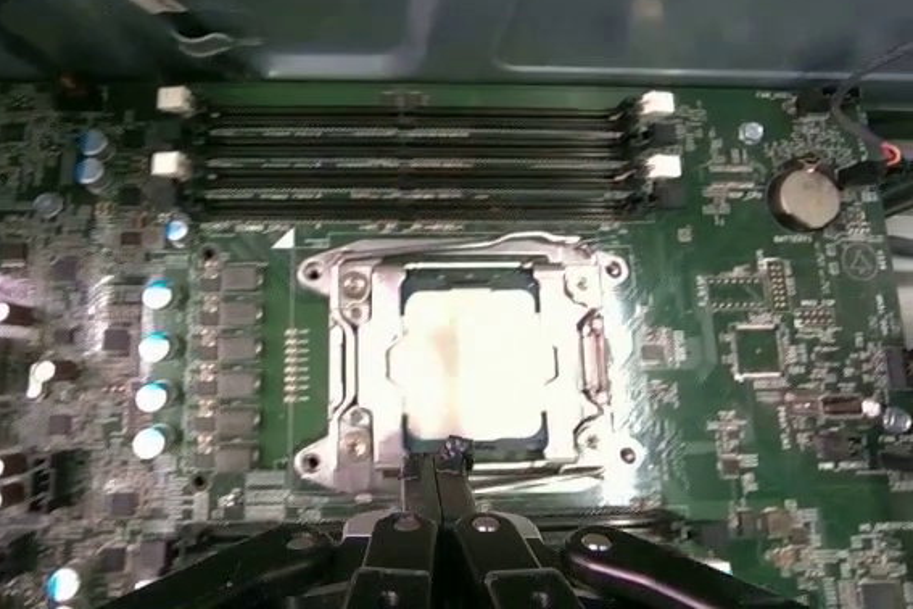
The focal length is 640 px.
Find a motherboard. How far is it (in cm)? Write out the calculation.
Location: (253, 290)
Opposite edges: (5, 344), (902, 344)
Apparent size = 902 − 5 = 897 px
Physical size ≈ 28.2 cm
Depth = focal length × physical size / apparent size = 640 × 28.2 / 897 = 20.1 cm
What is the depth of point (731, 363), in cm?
20.1
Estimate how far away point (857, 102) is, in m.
0.214
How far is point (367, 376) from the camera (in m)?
0.188
